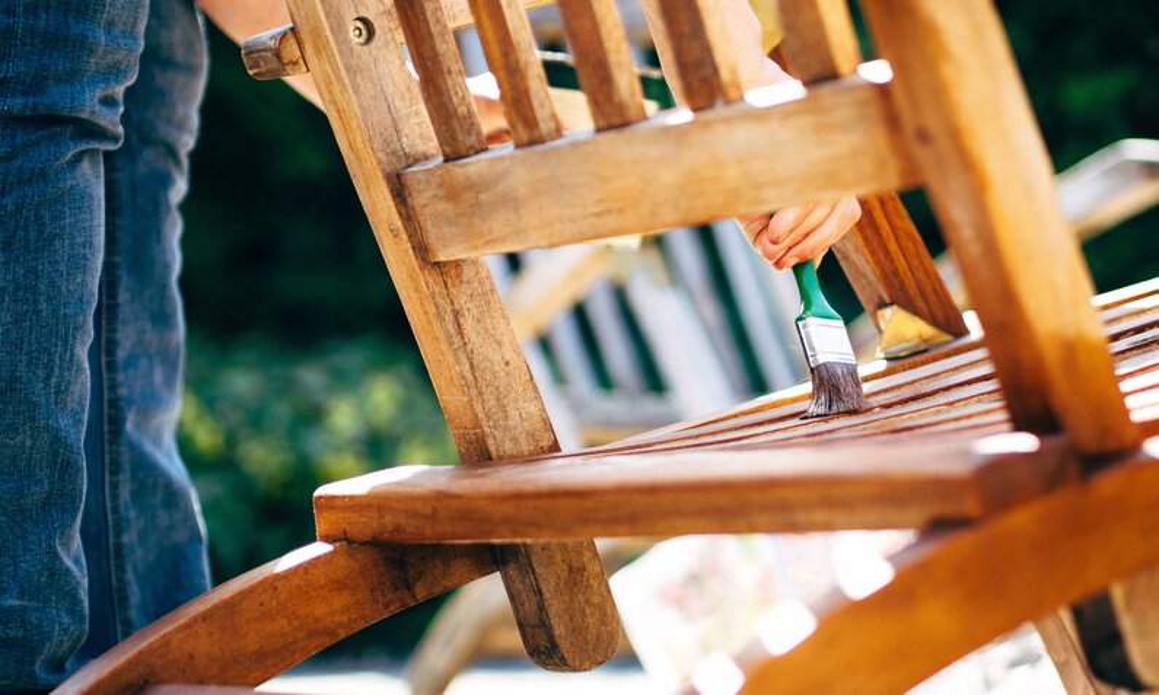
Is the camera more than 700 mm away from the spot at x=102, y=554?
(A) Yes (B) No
A
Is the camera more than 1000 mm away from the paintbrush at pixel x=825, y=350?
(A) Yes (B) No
A
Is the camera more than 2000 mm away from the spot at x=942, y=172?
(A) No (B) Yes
A
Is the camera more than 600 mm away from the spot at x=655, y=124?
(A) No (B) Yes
B
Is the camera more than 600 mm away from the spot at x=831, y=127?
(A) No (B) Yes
B
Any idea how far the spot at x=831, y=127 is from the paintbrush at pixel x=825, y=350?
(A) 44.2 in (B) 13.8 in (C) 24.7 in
B
